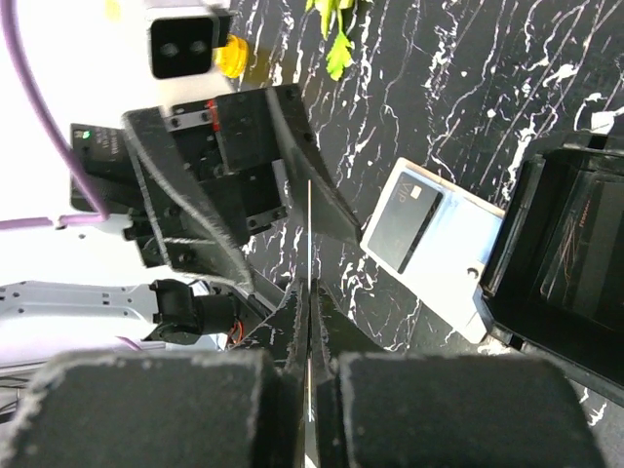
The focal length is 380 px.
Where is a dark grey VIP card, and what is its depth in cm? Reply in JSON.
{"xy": [410, 209], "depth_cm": 36.0}
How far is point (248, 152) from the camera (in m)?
0.257
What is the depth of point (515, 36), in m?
0.298
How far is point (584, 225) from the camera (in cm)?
24.7
